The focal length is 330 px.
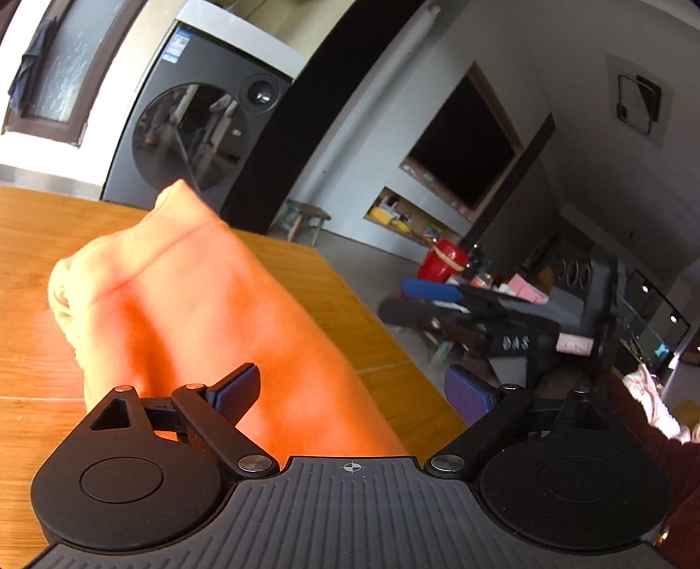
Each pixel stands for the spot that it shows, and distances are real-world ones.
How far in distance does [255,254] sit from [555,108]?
4683mm

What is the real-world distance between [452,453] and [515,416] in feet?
0.08

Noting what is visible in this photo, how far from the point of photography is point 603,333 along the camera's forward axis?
20.0cm

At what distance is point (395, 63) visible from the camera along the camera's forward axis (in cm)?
180.7

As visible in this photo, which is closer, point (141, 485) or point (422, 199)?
point (141, 485)

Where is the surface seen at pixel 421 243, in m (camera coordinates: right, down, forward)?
(0.850, -0.556, 3.820)

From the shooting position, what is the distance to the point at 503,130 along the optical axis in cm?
324.9

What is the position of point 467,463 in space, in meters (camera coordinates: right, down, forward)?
(0.025, 0.037, 0.059)

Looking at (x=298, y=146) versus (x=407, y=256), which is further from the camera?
(x=407, y=256)

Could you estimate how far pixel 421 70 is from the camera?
2.12 meters

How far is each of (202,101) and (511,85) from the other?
322.1 centimetres

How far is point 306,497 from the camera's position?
0.165 feet

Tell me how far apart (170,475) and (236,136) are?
1576 millimetres

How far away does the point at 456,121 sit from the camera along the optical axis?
2763 millimetres

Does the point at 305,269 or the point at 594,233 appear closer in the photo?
the point at 305,269

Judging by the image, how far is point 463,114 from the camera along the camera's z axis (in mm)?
2751

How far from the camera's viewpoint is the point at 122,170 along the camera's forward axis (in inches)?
43.54

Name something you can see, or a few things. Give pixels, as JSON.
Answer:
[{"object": "wooden table", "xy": [40, 333]}, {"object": "orange garment", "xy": [210, 315]}]
